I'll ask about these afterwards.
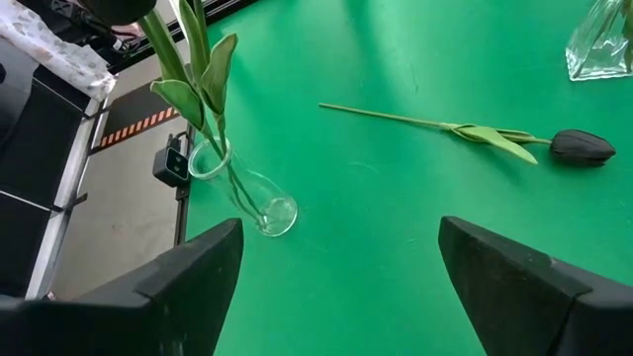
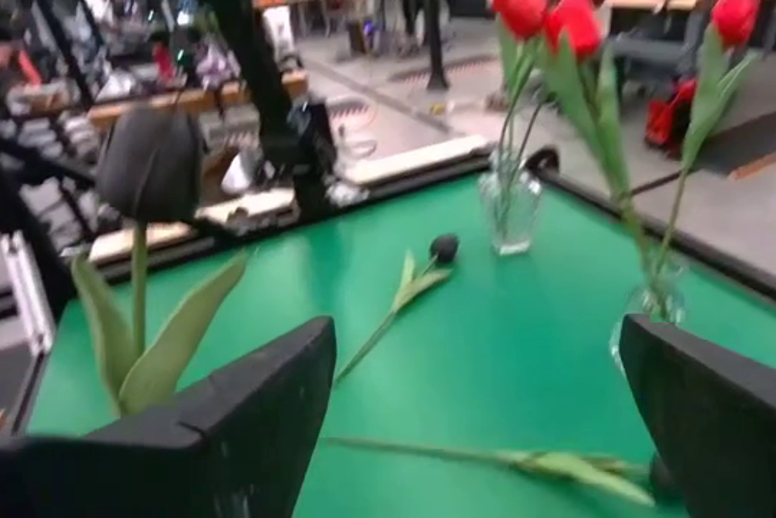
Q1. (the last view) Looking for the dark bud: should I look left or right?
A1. Left

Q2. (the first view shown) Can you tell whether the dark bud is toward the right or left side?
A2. Right

